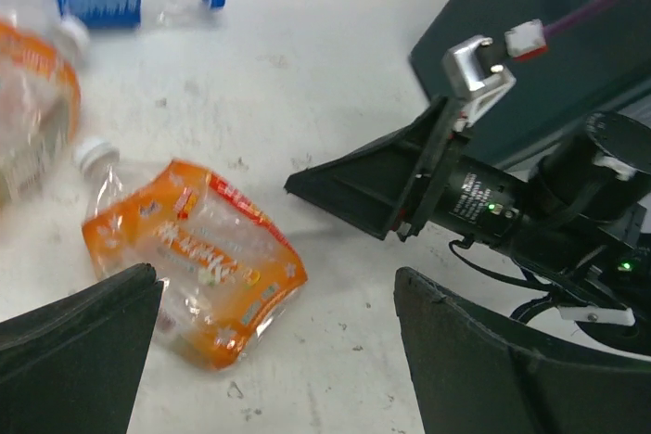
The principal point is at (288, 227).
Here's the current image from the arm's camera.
If the gripper's fingertips are the origin and the axes are the camera's (x forward, y left, z up), what are the blue label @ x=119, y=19's coordinates in cm?
(22.4, 15.3, 21.3)
